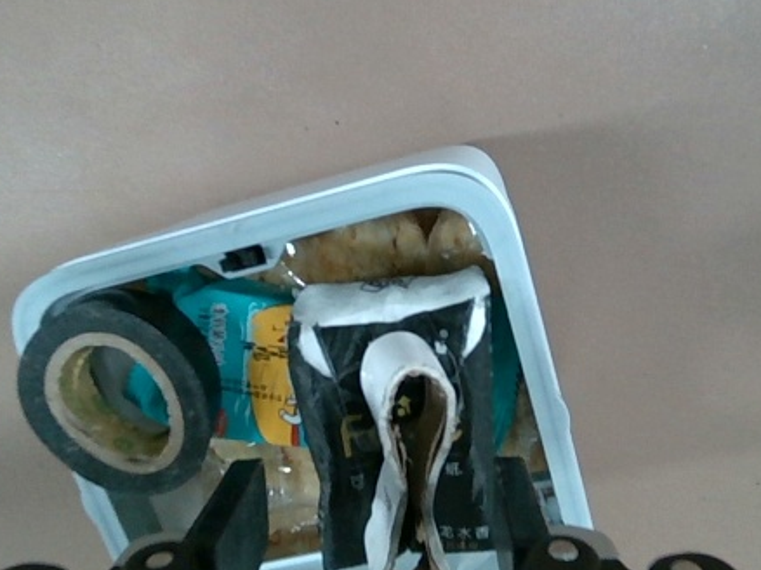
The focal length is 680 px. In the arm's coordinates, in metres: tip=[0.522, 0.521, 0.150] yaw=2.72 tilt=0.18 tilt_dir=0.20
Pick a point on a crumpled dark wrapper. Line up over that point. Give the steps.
Crumpled dark wrapper: pixel (337, 424)
Spot straight below the gripper: (378, 489)
Error right in the picture: about -0.011 m
Error up in the picture: about 0.015 m
Picture right, in the arm's axes = (cos(yaw), sin(yaw)) = (cos(2.72), sin(2.72)) = (-0.912, 0.409)
Picture up, in the arm's axes = (-sin(yaw), cos(yaw)) = (-0.409, -0.912)
Move = error right * picture right + error up * picture up = -0.011 * (-0.912, 0.409) + 0.015 * (-0.409, -0.912) = (0.004, -0.018) m
New position = tip + move = (0.522, 0.521) + (0.004, -0.018) = (0.526, 0.503) m
Distance to move = sqrt(0.004^2 + (-0.018)^2) = 0.018 m
Already lined up (within 0.02 m)? 0.018 < 0.02, so yes
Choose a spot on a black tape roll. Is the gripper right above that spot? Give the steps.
Black tape roll: pixel (119, 391)
Spot straight below the gripper: (378, 489)
Error right in the picture: about -0.082 m
Error up in the picture: about 0.010 m
Picture right, in the arm's axes = (cos(yaw), sin(yaw)) = (cos(2.72), sin(2.72)) = (-0.912, 0.409)
Picture up, in the arm's axes = (-sin(yaw), cos(yaw)) = (-0.409, -0.912)
Move = error right * picture right + error up * picture up = -0.082 * (-0.912, 0.409) + 0.010 * (-0.409, -0.912) = (0.071, -0.043) m
New position = tip + move = (0.522, 0.521) + (0.071, -0.043) = (0.593, 0.478) m
Distance to move = sqrt(0.071^2 + (-0.043)^2) = 0.083 m
Lined up (within 0.02 m)? 0.083 >= 0.02, so no
